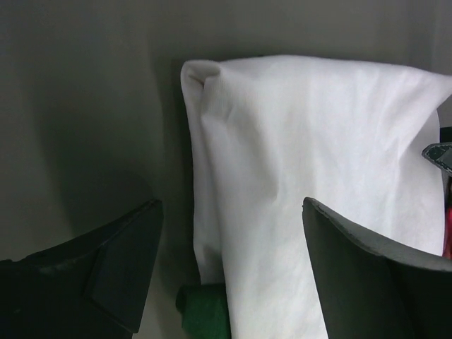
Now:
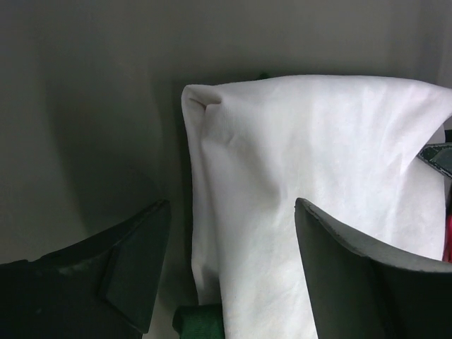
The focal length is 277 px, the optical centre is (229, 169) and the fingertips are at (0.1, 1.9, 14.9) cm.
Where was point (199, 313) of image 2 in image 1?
[202, 291]
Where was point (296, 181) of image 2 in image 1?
[295, 158]
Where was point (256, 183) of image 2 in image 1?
[255, 159]
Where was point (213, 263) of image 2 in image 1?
[215, 241]
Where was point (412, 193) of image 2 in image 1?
[411, 179]
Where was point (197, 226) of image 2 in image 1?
[198, 204]
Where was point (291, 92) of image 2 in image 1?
[287, 71]
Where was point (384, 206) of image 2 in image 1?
[383, 191]
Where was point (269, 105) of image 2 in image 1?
[266, 82]
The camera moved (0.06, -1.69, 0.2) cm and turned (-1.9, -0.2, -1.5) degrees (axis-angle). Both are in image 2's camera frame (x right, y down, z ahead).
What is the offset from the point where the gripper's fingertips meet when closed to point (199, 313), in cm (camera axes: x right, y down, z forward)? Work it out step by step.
Match in image 1: (202, 291)
Lens distortion: small
Corrected for the turn = (202, 291) rotated by (1.9, 0.2, 1.5) degrees = (200, 279)
Parallax in y = 279 − 313 = -34 px
Pixels from centre = 279 − 169 = 110 px
Depth = (focal length × move down − pixels from centre × move ahead) / parallax = (277 × (-1.69) − 110 × 0.2) / (-34) = (-468.13 − 22) / (-34) = -490.13 / (-34) = 14.4 cm
Right of the camera = (x − centre x) × depth / focal length = (199 − 229) × 14.4 / 277 = -1.6 cm
Down from the camera = (y − centre y) × depth / focal length = (313 − 169) × 14.4 / 277 = 7.5 cm
Offset = (right, down, depth) − fingertips = (-1.6, 7.5, 14.4) − (0.1, 1.9, 14.9) = (-1.7, 5.6, -0.5) cm
Is that point where the fingertips would close? no
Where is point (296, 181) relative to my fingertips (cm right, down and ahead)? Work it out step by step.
Match in image 1: (295, 158)
Lens distortion: small
Corrected for the turn = (295, 158) rotated by (1.9, 0.2, 1.5) degrees = (297, 151)
Parallax in y = 151 − 181 = -30 px
Pixels from centre = 151 − 169 = -18 px
Depth = (focal length × move down − pixels from centre × move ahead) / parallax = (277 × (-1.69) − (-18) × 0.2) / (-30) = (-468.13 − (-3.6)) / (-30) = -464.53 / (-30) = 15.5 cm
Right of the camera = (x − centre x) × depth / focal length = (296 − 229) × 15.5 / 277 = 3.7 cm
Down from the camera = (y − centre y) × depth / focal length = (181 − 169) × 15.5 / 277 = 0.7 cm
Offset = (right, down, depth) − fingertips = (3.7, 0.7, 15.5) − (0.1, 1.9, 14.9) = (3.6, -1.2, 0.6) cm
Is that point where the fingertips would close? maybe
